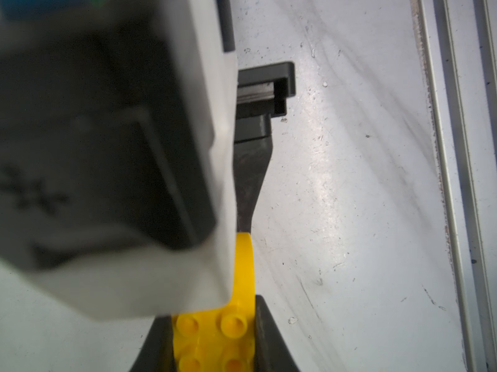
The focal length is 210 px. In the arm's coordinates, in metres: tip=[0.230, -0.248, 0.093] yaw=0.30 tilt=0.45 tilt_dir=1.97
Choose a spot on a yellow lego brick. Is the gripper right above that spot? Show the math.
Yellow lego brick: at (213, 335)
Where the gripper would land: (219, 305)
Error right in the image ≈ -0.001 m
Error up in the image ≈ 0.003 m
Image right, in the arm's axes = (cos(yaw), sin(yaw)) = (cos(0.30), sin(0.30)) = (0.955, 0.296)
Image up, in the arm's axes = (-sin(yaw), cos(yaw)) = (-0.296, 0.955)
Move = error right * image right + error up * image up = -0.001 * (0.955, 0.296) + 0.003 * (-0.296, 0.955) = (-0.002, 0.003) m
New position = tip + move = (0.230, -0.248) + (-0.002, 0.003) = (0.228, -0.245) m
Distance to move = sqrt((-0.002)^2 + 0.003^2) = 0.004 m
Lined up (within 0.02 m)? 0.004 < 0.02, so yes
